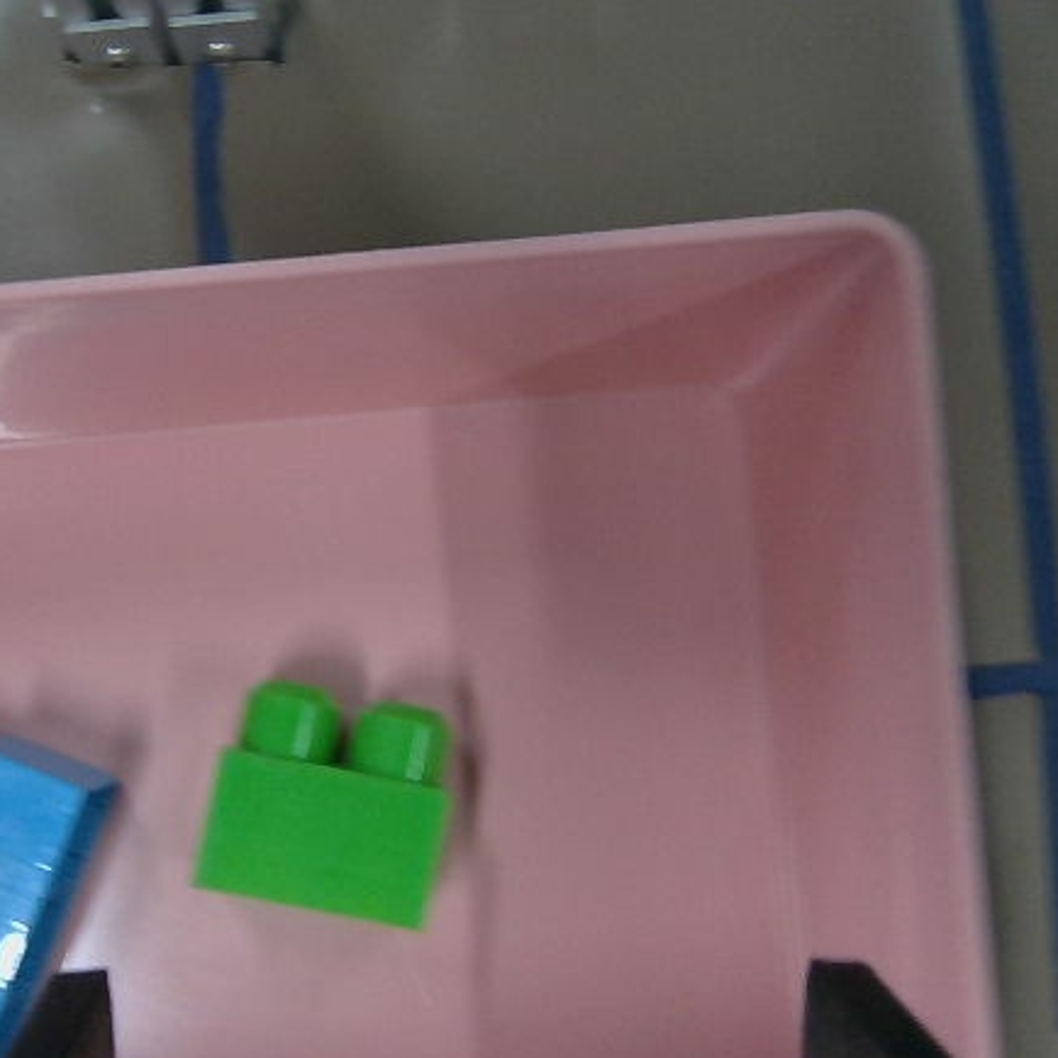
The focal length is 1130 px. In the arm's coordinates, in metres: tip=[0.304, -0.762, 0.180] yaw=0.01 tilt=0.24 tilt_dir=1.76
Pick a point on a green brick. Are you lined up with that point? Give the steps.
Green brick: at (323, 832)
Going straight down, the gripper lands at: (441, 880)
Error right in the picture ~ -0.031 m
Error up in the picture ~ 0.013 m
Picture right, in the arm's axes = (cos(yaw), sin(yaw)) = (cos(0.01), sin(0.01)) = (1.000, 0.010)
Picture up, in the arm's axes = (-sin(yaw), cos(yaw)) = (-0.010, 1.000)
Move = error right * picture right + error up * picture up = -0.031 * (1.000, 0.010) + 0.013 * (-0.010, 1.000) = (-0.031, 0.013) m
New position = tip + move = (0.304, -0.762) + (-0.031, 0.013) = (0.273, -0.749) m
Distance to move = sqrt((-0.031)**2 + 0.013**2) = 0.034 m
Lined up (within 0.02 m)? 0.034 >= 0.02, so no
